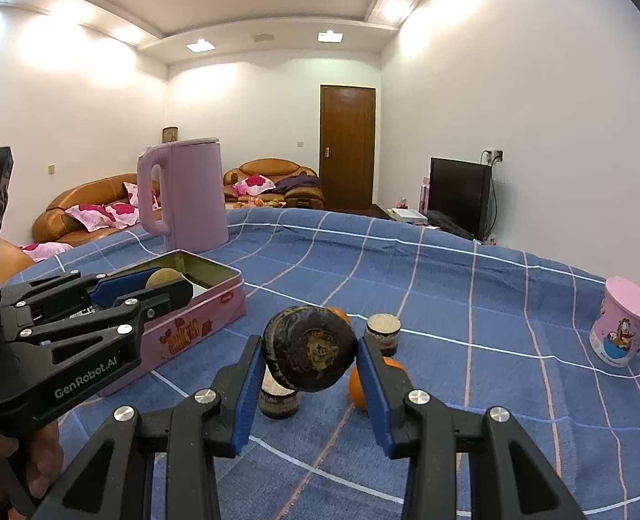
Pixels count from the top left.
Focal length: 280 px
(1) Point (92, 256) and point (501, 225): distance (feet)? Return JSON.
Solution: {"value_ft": 6.0}
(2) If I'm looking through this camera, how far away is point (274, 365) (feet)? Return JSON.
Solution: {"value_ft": 0.3}
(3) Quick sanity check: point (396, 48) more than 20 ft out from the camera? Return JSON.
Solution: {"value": false}
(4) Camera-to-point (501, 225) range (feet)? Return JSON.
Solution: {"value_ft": 4.6}
